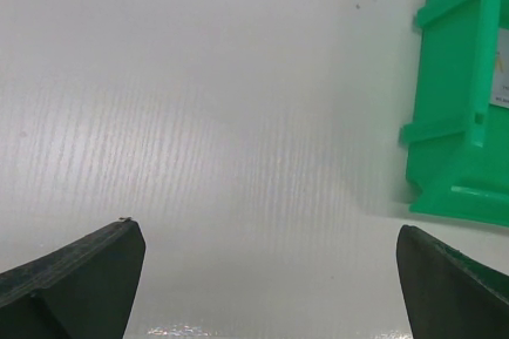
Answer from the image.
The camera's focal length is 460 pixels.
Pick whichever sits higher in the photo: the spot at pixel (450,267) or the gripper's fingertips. The gripper's fingertips are higher in the photo.
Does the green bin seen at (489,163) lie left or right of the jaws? The lateral correction needed for the green bin is to the right.
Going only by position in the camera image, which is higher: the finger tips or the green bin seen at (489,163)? In the camera image, the green bin seen at (489,163) appears higher than the finger tips.
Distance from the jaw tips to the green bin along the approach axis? Looking down the gripper's axis, the fingertips are behind the green bin by 0.154 meters.
